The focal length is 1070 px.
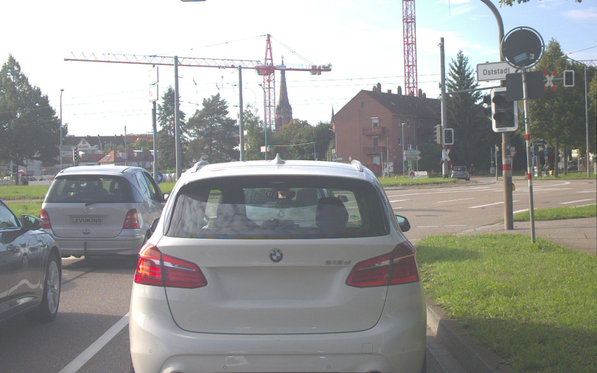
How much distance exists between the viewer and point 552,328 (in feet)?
28.5

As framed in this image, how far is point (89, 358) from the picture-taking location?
8530 millimetres

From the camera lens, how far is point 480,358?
7.87 meters

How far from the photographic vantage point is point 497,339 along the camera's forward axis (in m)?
8.17

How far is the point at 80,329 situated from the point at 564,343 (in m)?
4.54

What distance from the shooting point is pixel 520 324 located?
29.4 feet

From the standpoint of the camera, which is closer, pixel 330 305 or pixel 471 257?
pixel 330 305

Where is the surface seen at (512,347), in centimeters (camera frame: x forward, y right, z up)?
(778, 158, -120)

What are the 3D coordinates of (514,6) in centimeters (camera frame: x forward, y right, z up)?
(962, 197, 159)

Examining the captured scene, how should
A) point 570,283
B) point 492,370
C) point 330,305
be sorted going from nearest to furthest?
point 330,305, point 492,370, point 570,283

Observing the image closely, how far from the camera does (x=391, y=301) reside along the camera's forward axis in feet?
19.4

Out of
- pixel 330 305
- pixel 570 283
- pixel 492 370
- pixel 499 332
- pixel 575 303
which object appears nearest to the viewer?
pixel 330 305

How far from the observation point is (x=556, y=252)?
1628cm

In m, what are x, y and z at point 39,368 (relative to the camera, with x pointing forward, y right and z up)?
(8.16, -1.97, -1.41)

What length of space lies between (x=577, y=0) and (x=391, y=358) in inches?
236

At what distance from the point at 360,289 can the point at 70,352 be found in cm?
386

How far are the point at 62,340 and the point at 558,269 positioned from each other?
668 centimetres

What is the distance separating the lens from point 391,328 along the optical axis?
589cm

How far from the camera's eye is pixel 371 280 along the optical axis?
591 cm

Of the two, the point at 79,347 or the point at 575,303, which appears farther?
the point at 575,303

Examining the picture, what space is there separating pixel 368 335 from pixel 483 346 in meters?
2.57

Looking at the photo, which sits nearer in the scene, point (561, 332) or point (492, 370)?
point (492, 370)

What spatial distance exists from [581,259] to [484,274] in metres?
2.19
